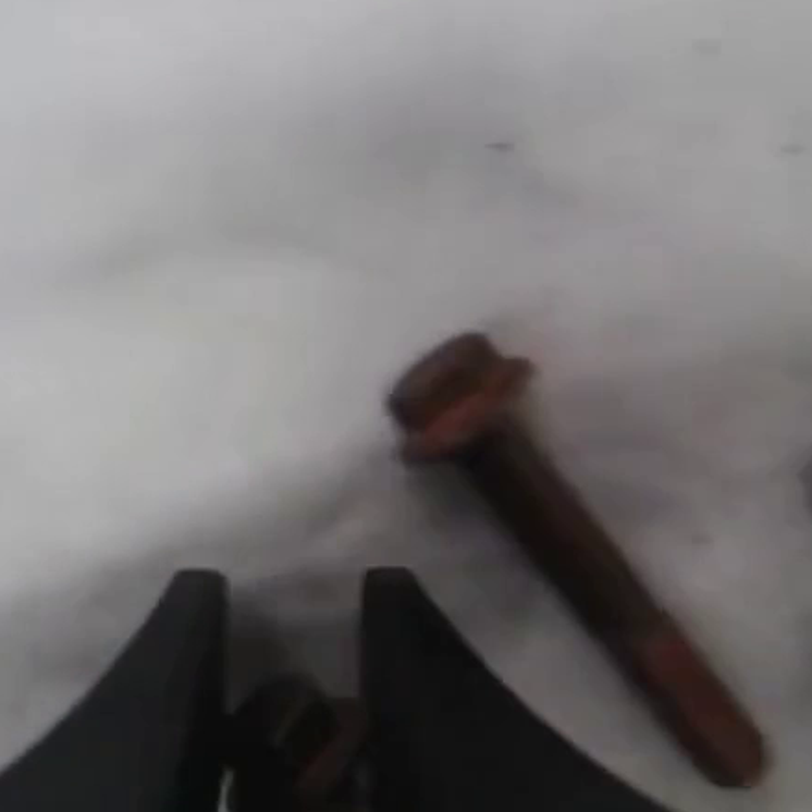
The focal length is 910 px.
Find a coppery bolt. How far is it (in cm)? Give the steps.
Location: (296, 740)
Opposite edges: (229, 789), (354, 772)
Size in pixels = sqrt((354 - 229)^2 + (789 - 772)^2) = 126 px
Physical size ≈ 1.6 cm
Distance = focal length * physical size / size in pixels = 910 * 1.6 / 126 = 11.6 cm
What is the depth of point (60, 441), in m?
0.133
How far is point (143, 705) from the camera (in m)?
0.083
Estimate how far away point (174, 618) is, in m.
0.100
